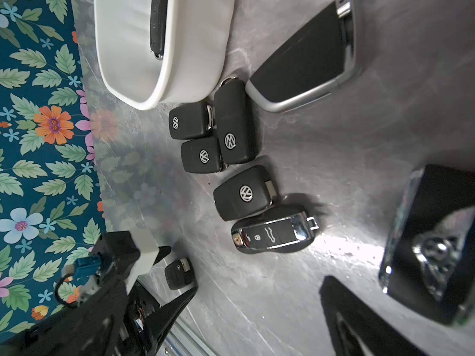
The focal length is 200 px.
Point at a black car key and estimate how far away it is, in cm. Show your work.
Position in the image: (245, 194)
Edges: (235, 175), (252, 213)
Apparent span = √((252 - 235)² + (213 - 175)²) = 42 px
Physical span ≈ 3.2 cm
Depth = focal length · physical span / apparent span = 200 · 3.2 / 42 = 15.2 cm
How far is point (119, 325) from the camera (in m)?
0.090
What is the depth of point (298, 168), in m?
0.143
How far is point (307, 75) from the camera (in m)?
0.118
